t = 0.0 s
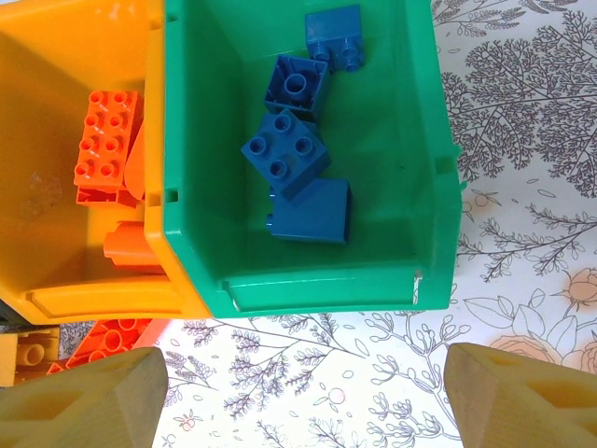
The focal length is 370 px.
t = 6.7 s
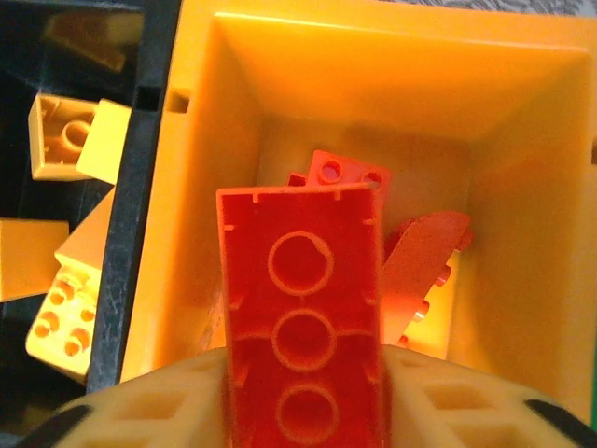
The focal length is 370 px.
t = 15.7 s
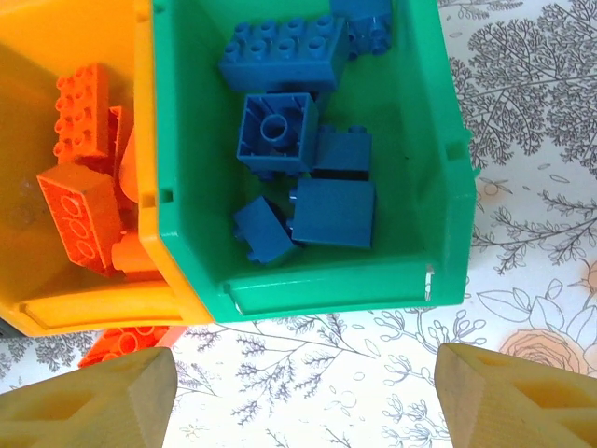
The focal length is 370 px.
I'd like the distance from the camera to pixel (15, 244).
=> Around 0.198 meters.
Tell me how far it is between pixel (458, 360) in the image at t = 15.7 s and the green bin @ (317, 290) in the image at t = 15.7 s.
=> Around 0.090 meters.
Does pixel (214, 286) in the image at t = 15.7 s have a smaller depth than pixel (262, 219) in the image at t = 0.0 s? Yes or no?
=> Yes.
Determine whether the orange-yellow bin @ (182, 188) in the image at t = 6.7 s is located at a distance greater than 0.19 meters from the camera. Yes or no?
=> No.
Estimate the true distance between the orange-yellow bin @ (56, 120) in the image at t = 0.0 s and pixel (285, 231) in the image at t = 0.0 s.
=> Around 0.174 meters.
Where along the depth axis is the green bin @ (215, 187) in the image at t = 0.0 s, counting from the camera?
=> Around 0.183 meters.
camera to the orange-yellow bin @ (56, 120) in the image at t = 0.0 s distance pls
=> Around 0.235 meters.
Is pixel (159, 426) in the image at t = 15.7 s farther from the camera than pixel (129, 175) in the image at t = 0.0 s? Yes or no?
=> No.
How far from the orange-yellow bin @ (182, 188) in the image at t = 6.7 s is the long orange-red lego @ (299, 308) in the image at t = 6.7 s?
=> Around 0.048 meters.
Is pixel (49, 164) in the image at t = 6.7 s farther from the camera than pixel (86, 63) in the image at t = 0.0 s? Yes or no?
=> No.
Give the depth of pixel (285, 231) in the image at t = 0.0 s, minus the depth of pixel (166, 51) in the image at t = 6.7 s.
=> 0.087 meters.
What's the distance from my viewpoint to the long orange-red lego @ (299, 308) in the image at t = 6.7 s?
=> Around 0.077 meters.
